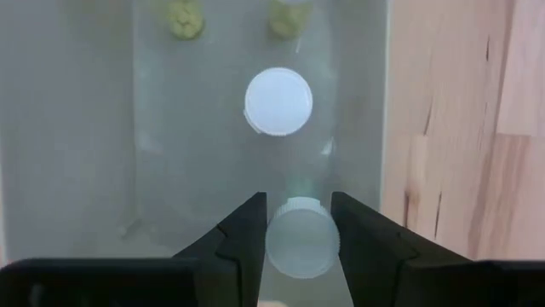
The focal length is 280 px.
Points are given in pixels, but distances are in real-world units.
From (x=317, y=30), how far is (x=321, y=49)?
0.01 metres

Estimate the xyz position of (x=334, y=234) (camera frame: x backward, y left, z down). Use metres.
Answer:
(-0.092, -0.020, 0.026)

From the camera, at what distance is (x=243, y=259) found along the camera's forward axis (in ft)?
0.20

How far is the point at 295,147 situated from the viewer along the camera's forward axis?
0.574ft

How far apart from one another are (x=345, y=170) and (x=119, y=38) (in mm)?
161

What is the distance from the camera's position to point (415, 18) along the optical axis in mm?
172

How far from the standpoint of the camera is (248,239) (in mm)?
68

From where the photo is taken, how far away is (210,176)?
0.17 metres

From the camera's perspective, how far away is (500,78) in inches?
6.94

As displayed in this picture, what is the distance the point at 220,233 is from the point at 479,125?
0.19 m

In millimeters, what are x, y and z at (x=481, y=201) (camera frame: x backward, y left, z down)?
(-182, -139, 31)

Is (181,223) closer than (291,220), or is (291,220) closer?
(291,220)

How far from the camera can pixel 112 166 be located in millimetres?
171

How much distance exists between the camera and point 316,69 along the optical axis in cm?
17.2

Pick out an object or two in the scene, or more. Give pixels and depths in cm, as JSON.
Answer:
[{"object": "white-capped pill bottle", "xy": [300, 243], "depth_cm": 9.2}]

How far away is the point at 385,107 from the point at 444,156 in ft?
0.17
